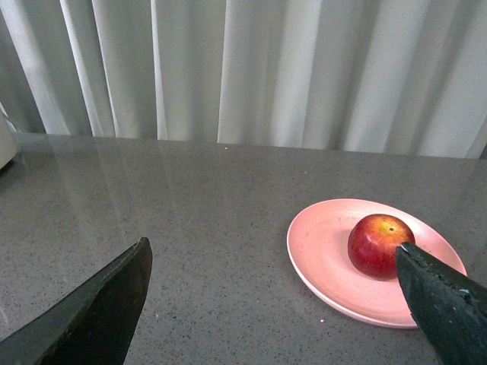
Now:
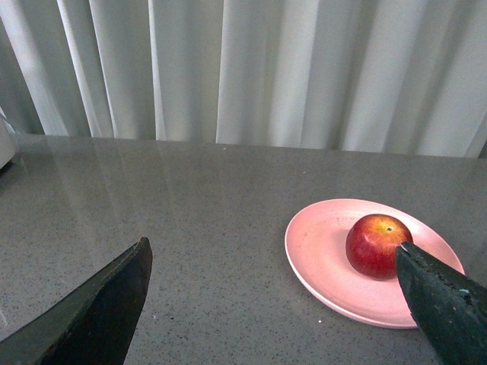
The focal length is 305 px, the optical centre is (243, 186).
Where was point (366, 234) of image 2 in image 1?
[368, 234]
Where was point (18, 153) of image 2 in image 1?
[20, 152]
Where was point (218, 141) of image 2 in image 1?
[219, 141]
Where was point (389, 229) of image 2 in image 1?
[391, 229]
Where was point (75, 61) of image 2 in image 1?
[77, 61]
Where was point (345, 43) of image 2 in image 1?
[347, 44]
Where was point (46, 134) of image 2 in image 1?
[48, 133]
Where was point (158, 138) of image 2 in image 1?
[160, 138]
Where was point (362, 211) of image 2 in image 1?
[364, 211]
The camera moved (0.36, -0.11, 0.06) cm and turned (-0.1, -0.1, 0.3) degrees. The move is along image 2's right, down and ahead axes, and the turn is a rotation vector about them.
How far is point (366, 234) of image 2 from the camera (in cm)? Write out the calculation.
In image 1: (368, 234)
Lens distortion: small
Corrected for the turn = (368, 234) rotated by (0.1, 0.1, -0.3) degrees = (369, 233)
Parallax in x = 369 − 366 = 3 px, too small to triangulate
Depth by eye ≈ 36.9 cm
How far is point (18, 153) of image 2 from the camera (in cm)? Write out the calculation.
In image 1: (20, 152)
Lens distortion: small
Corrected for the turn = (20, 152) rotated by (0.1, 0.1, -0.3) degrees = (21, 153)
Parallax in x = 21 − 18 = 3 px, too small to triangulate
Depth by eye ≈ 70.7 cm
